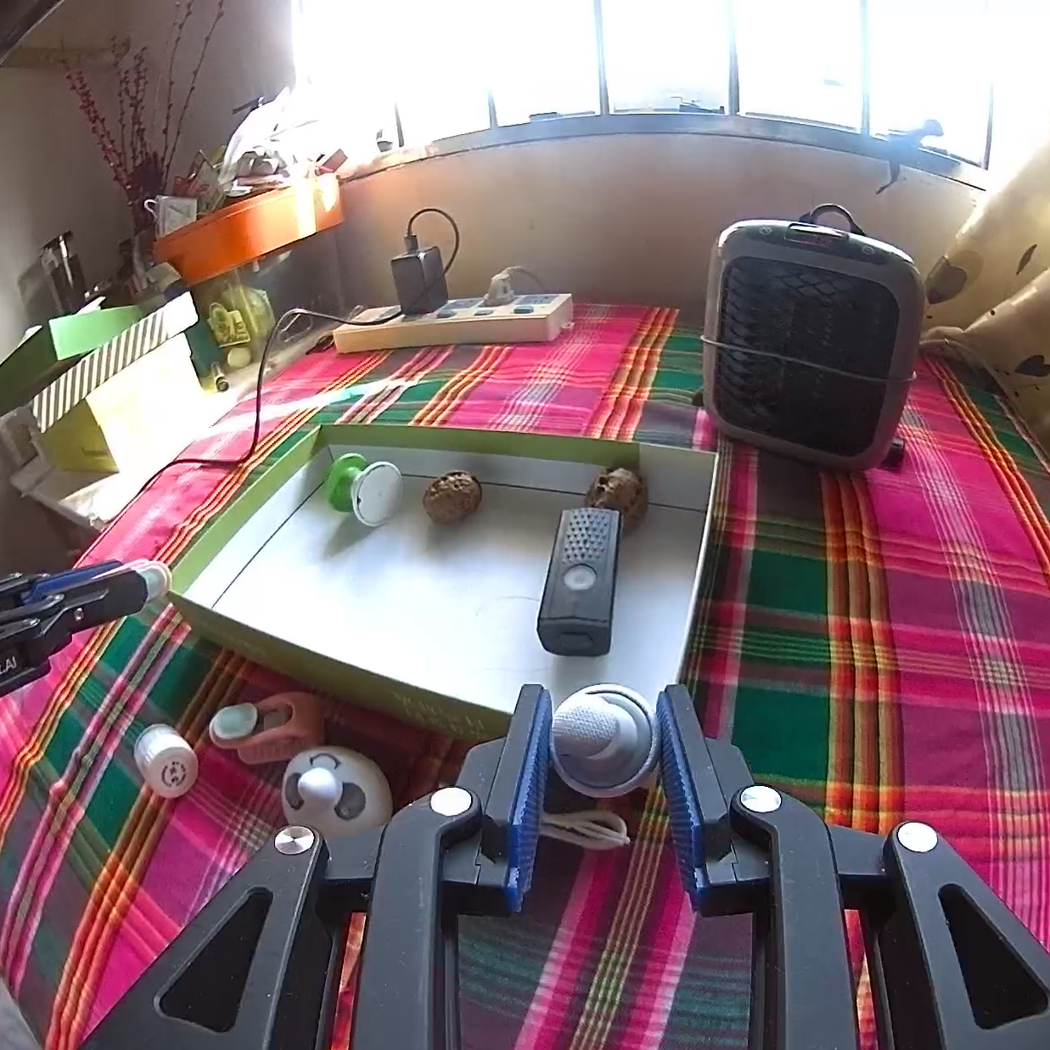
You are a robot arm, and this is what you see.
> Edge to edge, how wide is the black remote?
Something like 2.6 cm.
